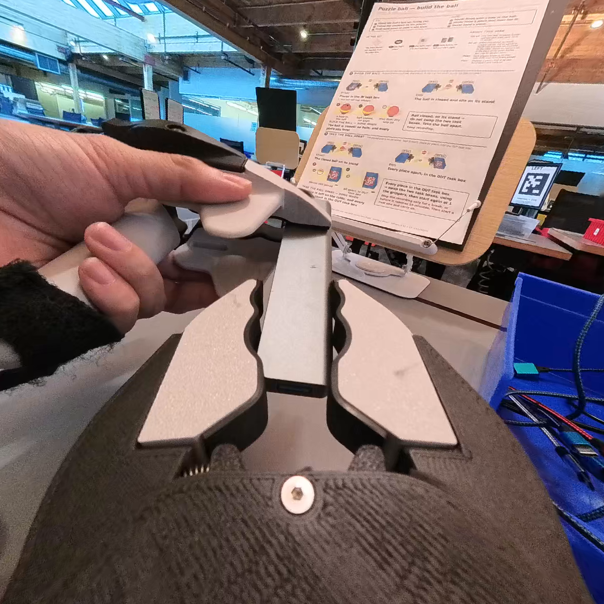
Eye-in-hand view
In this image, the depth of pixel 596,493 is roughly 199mm.
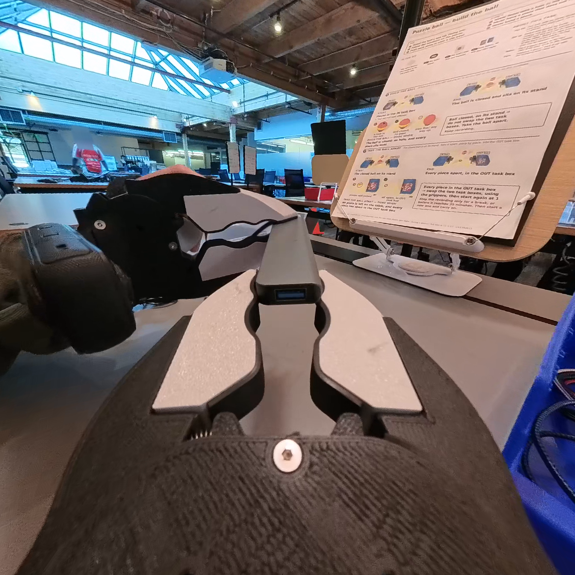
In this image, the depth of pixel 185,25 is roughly 4173mm.
